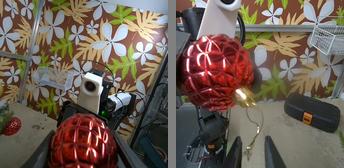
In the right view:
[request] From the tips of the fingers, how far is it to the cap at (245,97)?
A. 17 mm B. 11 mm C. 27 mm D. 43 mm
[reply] D
